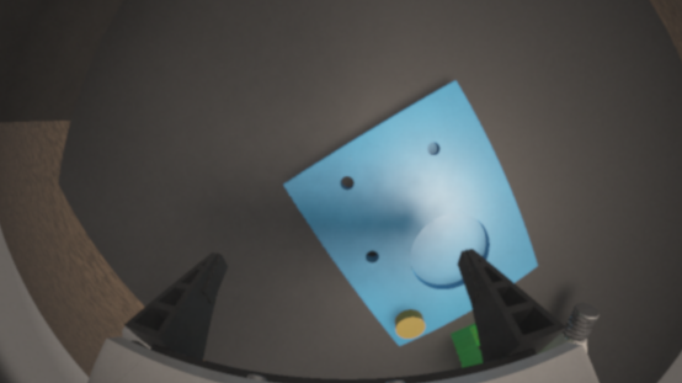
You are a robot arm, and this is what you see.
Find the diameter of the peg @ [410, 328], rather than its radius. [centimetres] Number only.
2.0
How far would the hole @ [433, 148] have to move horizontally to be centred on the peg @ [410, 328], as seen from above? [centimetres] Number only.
11.6
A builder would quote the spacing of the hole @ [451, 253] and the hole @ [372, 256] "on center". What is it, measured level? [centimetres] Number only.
5.0
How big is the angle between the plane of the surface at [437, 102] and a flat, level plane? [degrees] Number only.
0
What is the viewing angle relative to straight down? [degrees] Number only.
13
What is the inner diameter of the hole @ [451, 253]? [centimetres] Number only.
5.3
